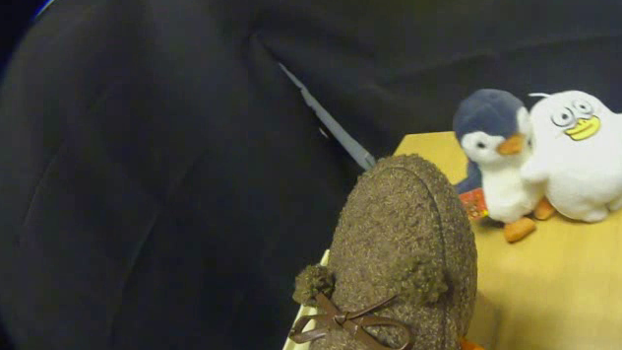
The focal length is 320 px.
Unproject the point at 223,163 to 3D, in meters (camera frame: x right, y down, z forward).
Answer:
(-0.261, -0.044, 0.934)

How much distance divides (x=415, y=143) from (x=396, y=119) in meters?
0.13

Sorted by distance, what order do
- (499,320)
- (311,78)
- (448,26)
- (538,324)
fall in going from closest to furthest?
(538,324) → (499,320) → (448,26) → (311,78)

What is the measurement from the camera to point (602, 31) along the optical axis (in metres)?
0.34

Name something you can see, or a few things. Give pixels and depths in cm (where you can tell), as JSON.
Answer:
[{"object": "fuzzy brown bow-tied shoe", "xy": [389, 280]}, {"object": "wooden table", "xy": [595, 311], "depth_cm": 24.0}]

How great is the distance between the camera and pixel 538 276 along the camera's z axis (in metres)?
0.34

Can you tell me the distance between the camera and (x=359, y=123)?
3.281ft

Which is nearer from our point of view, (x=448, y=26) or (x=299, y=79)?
(x=448, y=26)

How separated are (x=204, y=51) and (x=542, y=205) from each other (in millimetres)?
972

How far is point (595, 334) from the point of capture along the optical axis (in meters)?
0.22

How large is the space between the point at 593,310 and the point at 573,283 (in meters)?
0.05

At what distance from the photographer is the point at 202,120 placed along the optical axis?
35.36 inches

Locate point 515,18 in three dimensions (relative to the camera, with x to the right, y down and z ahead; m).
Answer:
(0.335, -0.362, 0.458)

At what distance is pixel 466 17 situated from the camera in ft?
1.73

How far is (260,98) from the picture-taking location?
0.97 metres

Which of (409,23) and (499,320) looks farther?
(409,23)

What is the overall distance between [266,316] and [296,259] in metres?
0.24

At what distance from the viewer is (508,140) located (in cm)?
32.1
